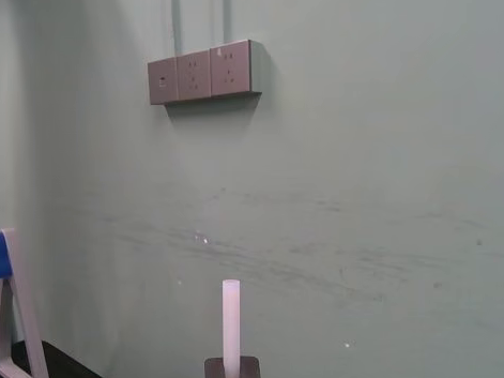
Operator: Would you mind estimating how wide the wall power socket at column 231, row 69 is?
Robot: 84 mm
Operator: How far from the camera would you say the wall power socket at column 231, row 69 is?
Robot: 745 mm
